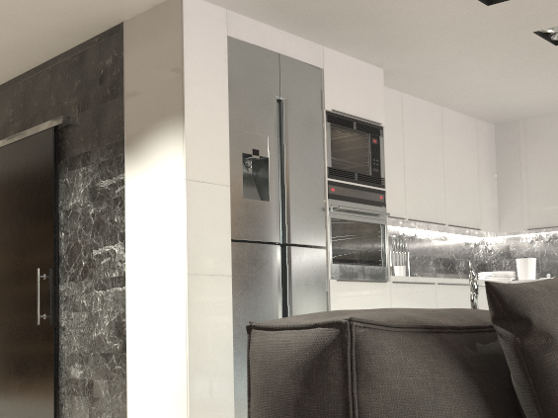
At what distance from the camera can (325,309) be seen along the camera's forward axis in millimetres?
5553

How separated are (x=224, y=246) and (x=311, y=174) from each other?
0.93 meters

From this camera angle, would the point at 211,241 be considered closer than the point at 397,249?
Yes

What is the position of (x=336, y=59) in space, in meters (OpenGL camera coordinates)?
(0.39, 1.00, -5.89)

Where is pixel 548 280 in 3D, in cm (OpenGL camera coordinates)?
(45, -12, -140)

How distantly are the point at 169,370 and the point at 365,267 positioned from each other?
1711mm

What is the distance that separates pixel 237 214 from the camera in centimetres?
505

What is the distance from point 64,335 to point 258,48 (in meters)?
2.20

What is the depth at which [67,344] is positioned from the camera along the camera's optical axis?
5685 mm

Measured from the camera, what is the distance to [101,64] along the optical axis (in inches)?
219

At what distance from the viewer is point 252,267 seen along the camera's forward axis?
16.7 feet

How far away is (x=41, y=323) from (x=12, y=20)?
1922 mm

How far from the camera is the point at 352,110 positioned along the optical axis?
597 centimetres

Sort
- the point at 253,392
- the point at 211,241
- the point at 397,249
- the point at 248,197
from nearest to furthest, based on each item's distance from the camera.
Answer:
the point at 253,392 → the point at 211,241 → the point at 248,197 → the point at 397,249

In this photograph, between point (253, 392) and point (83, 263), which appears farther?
point (83, 263)

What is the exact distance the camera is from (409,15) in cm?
522

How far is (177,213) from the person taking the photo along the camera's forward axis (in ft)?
15.8

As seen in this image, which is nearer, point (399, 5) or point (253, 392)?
point (253, 392)

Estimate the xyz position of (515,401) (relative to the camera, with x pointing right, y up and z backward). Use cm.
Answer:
(38, -32, -138)

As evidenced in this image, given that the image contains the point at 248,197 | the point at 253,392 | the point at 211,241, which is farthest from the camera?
the point at 248,197

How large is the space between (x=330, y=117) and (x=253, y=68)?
0.75 metres

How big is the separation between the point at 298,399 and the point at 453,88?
582 centimetres

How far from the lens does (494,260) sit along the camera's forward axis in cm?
833
